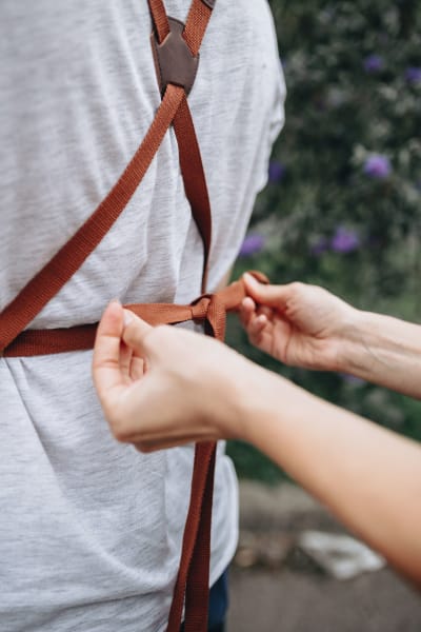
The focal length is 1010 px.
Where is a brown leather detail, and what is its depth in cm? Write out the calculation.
Position in the image: (174, 58)
Endpoints: (168, 17), (187, 94)
Size in the image = sqrt((187 - 168)**2 + (94 - 17)**2) = 79 px
Physical size ~ 7.5 cm
Depth = focal length * physical size / size in the image = 1010 * 7.5 / 79 = 95.9 cm
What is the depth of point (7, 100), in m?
0.86
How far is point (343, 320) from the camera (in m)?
1.20
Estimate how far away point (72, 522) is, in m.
0.97
